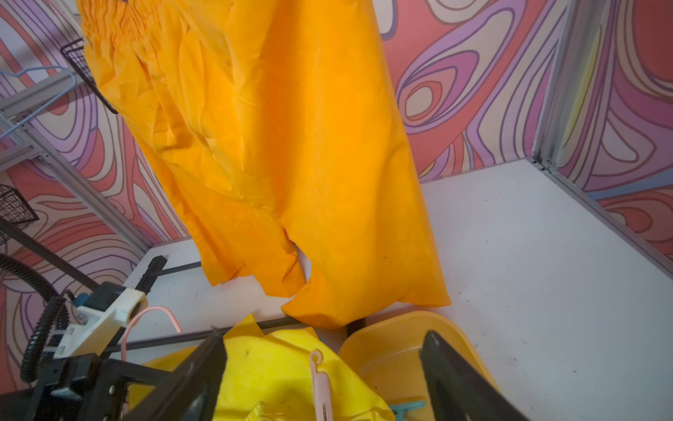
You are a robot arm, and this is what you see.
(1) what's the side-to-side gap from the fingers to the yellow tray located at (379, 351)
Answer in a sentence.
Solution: In the left-right direction, the yellow tray is displaced from the claw by 3.0 inches right.
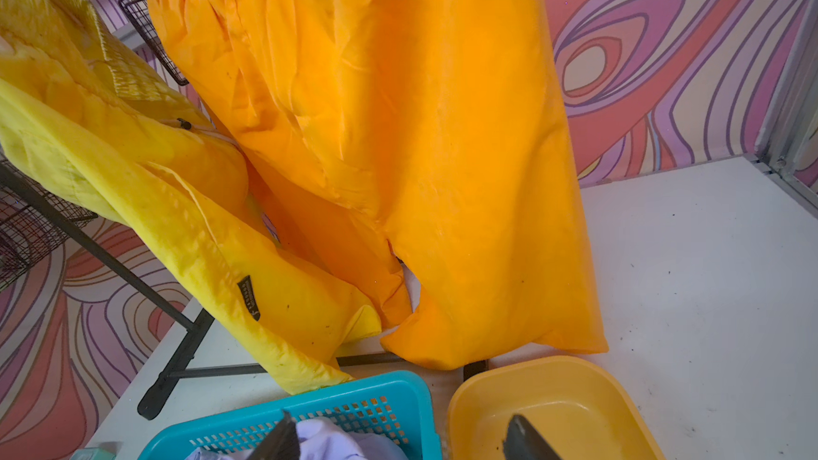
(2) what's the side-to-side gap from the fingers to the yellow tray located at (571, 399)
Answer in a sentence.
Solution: In the left-right direction, the yellow tray is displaced from the claw by 7.1 inches right.
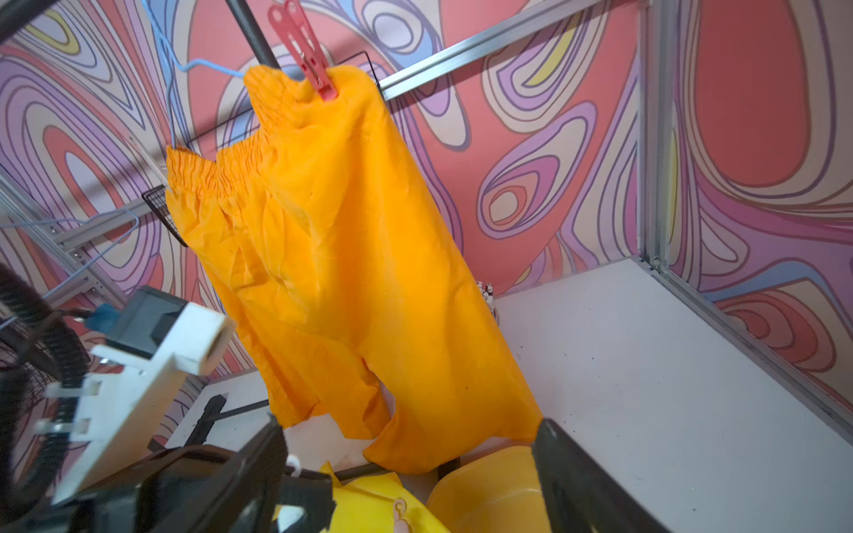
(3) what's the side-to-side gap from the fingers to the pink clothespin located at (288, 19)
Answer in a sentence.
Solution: In the left-right direction, the pink clothespin located at (288, 19) is displaced from the claw by 3.1 inches left.
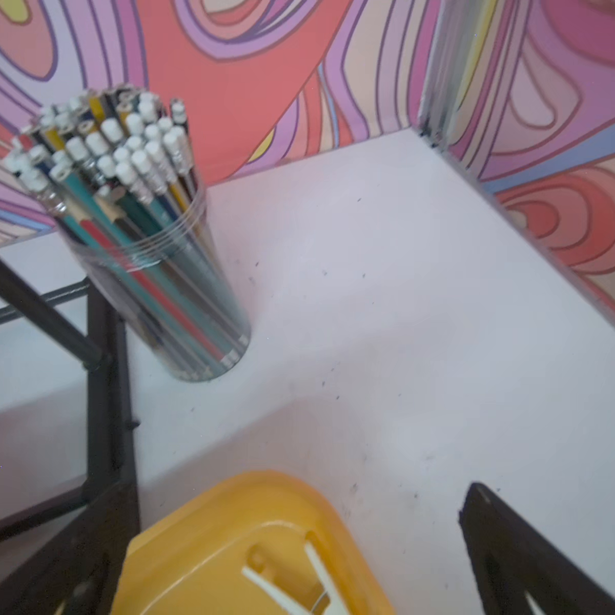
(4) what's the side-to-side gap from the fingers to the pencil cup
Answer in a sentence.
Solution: In the left-right direction, the pencil cup is displaced from the claw by 3.2 inches left.
